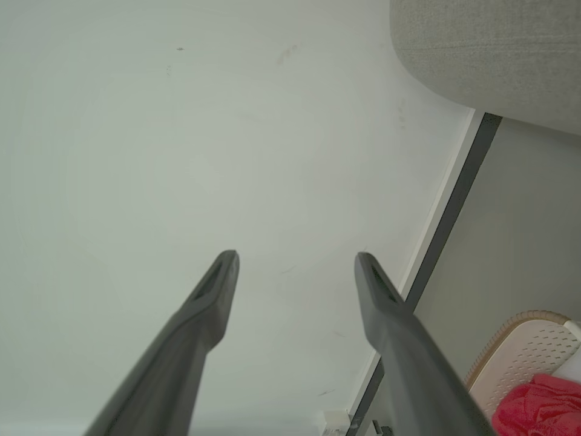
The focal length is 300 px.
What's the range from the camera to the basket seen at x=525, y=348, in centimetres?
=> About 36.2 cm.
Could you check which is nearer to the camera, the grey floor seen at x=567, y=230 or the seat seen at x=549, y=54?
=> The seat.
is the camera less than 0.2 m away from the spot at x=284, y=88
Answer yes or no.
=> No.
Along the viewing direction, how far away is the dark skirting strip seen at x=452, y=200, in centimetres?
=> About 63.1 cm.
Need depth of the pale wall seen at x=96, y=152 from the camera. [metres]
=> About 0.522 m.
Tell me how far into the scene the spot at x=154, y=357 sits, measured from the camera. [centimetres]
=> About 6.6 cm.
